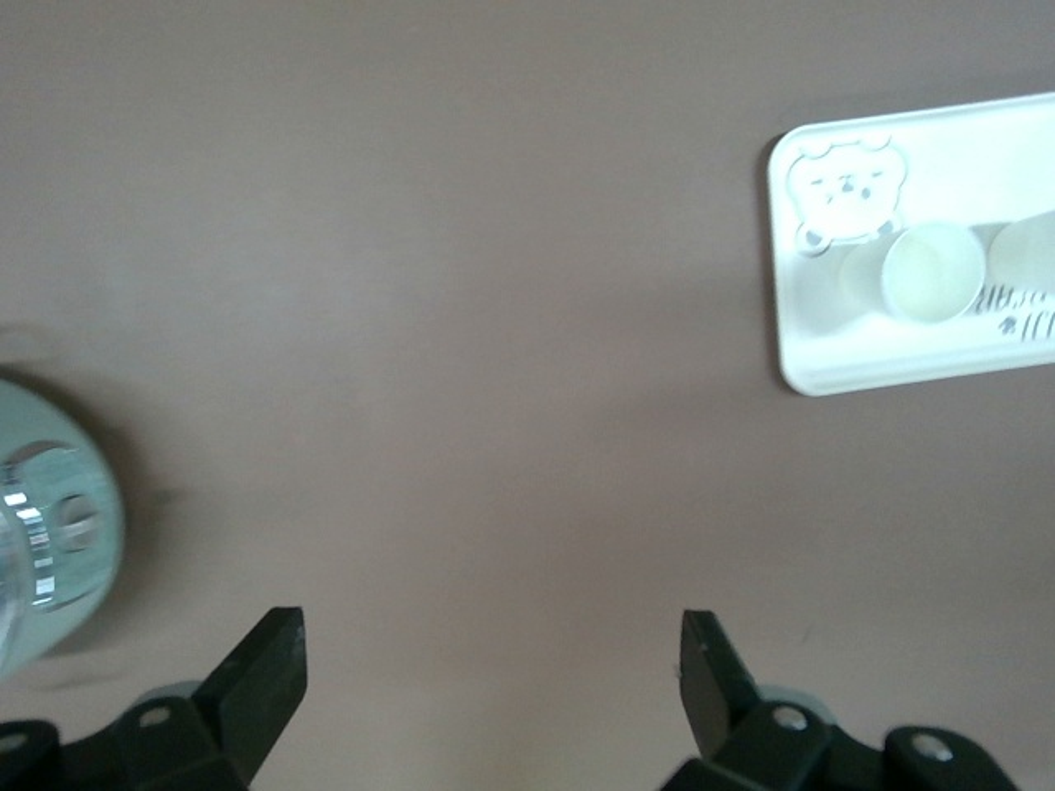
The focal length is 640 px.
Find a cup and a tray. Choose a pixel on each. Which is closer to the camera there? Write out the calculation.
Cup: pixel (920, 276), depth ≈ 46.8 cm
Tray: pixel (851, 182), depth ≈ 52.8 cm
Comparison: 46.8 < 52.8
Closer to the camera: cup
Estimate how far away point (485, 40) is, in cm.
50.0
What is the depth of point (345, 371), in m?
0.540
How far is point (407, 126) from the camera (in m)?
0.508
